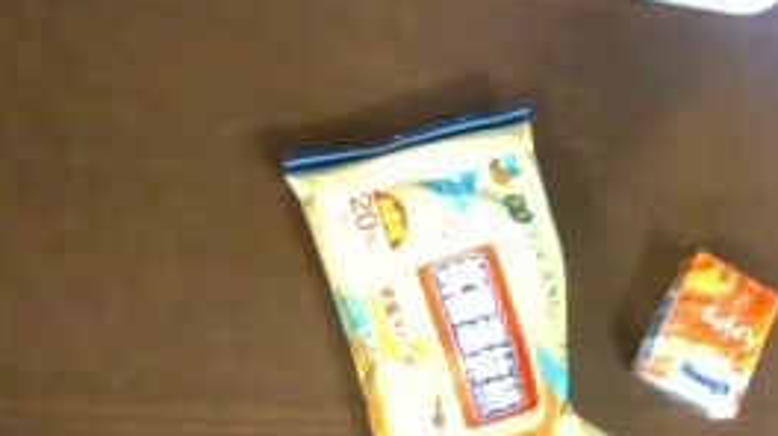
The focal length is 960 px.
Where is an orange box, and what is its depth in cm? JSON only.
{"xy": [696, 357], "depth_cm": 51.3}
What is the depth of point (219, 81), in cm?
53.2
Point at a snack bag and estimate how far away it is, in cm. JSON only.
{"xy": [422, 207], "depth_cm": 49.8}
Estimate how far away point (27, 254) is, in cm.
49.1
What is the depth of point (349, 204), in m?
0.500
